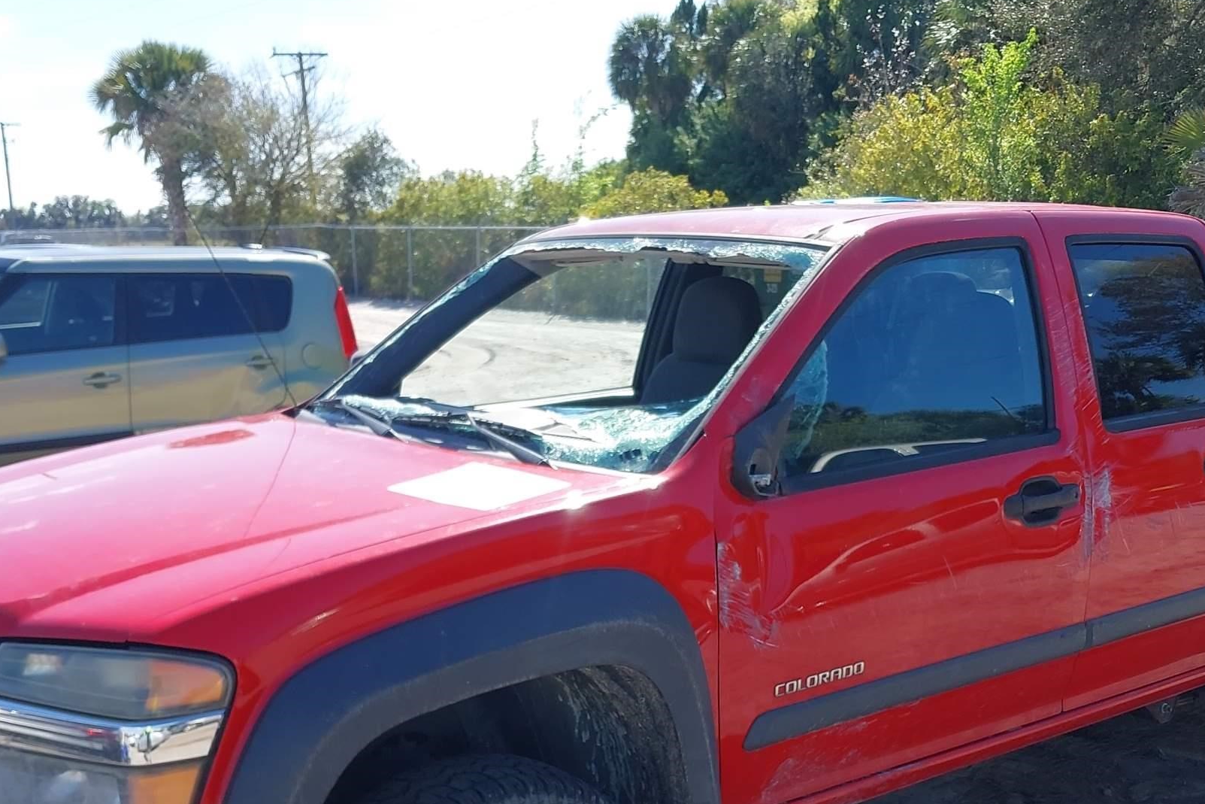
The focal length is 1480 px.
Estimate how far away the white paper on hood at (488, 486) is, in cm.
322.9
